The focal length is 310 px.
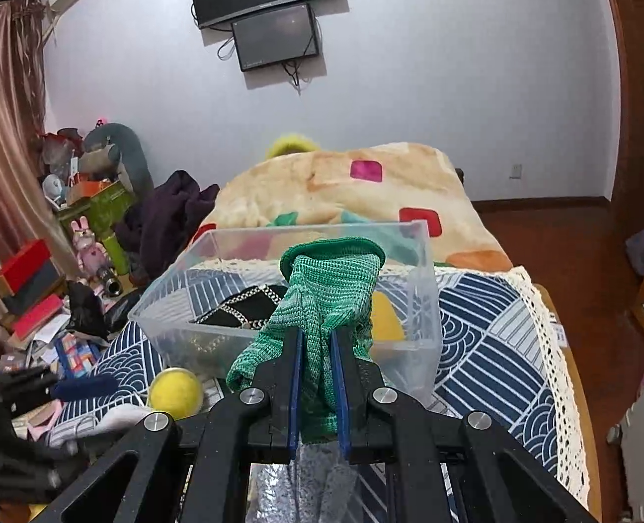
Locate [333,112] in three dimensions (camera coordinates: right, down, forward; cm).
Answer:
(6.1, -75.8, 143.1)

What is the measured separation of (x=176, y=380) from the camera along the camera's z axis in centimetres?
22.3

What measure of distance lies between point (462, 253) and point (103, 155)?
6.150 ft

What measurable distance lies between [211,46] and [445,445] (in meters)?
1.762

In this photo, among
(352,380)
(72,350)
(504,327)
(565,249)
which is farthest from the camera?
(565,249)

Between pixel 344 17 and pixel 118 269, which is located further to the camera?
pixel 344 17

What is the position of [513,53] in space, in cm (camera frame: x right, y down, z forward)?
(102.4, -109.7, 110.8)

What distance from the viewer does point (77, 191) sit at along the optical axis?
1.230m

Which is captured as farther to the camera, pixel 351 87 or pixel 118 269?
pixel 351 87

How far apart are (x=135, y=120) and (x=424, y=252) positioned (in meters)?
1.908

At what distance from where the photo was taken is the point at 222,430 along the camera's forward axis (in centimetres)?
6.1

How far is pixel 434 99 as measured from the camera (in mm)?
1336

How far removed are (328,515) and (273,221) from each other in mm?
646

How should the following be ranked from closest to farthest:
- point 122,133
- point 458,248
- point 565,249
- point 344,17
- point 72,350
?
point 458,248 < point 72,350 < point 344,17 < point 565,249 < point 122,133

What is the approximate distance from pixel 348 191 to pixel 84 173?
167.7cm

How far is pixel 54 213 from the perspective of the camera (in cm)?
131.2

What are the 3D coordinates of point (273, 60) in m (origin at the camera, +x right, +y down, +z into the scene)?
(-0.225, -0.958, 1.228)

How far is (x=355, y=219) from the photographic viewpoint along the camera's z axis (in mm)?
593

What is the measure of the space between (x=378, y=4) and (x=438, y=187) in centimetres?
110.9

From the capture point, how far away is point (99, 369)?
0.276 metres

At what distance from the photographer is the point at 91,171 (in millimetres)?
1423

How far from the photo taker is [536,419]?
0.164 m

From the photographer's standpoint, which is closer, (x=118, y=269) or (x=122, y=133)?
(x=118, y=269)
